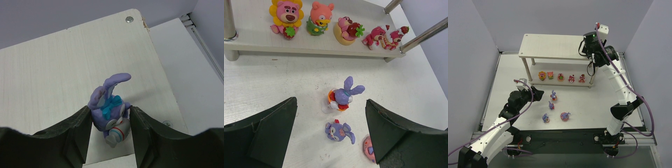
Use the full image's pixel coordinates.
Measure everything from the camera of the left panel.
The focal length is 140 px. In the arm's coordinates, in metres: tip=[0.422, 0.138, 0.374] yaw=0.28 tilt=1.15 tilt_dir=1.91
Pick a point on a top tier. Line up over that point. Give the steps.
Top tier: at (52, 70)
Going straight down, the gripper lands at: (108, 100)
Offset right in the picture ≈ -0.086 m
Offset up in the picture ≈ 0.051 m
Picture right, in the arm's axes = (cos(yaw), sin(yaw)) = (cos(0.28), sin(0.28)) = (0.961, 0.276)
Picture up, in the arm's axes = (-sin(yaw), cos(yaw)) = (-0.276, 0.961)
Move = offset right · picture right + offset up · picture up = -0.086 · (0.961, 0.276) + 0.051 · (-0.276, 0.961) = (-0.097, 0.025) m
Target = tip + move = (0.422, 0.138) + (-0.097, 0.025) = (0.325, 0.163) m
Length of the move = √((-0.097)² + 0.025²) = 0.100 m
Lined up already (within 0.02 m)? 0.100 ≥ 0.02, so no
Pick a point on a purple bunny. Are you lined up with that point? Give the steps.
Purple bunny: at (106, 103)
Going straight down, the gripper lands at: (108, 100)
Offset right in the picture ≈ 0.004 m
Offset up in the picture ≈ -0.007 m
Picture right, in the arm's axes = (cos(yaw), sin(yaw)) = (cos(0.28), sin(0.28)) = (0.961, 0.276)
Picture up, in the arm's axes = (-sin(yaw), cos(yaw)) = (-0.276, 0.961)
Move = offset right · picture right + offset up · picture up = 0.004 · (0.961, 0.276) + (-0.007) · (-0.276, 0.961) = (0.006, -0.006) m
Target = tip + move = (0.422, 0.138) + (0.006, -0.006) = (0.428, 0.132) m
Length of the move = √(0.006² + (-0.006)²) = 0.008 m
Lined up (within 0.02 m)? 0.008 < 0.02, so yes
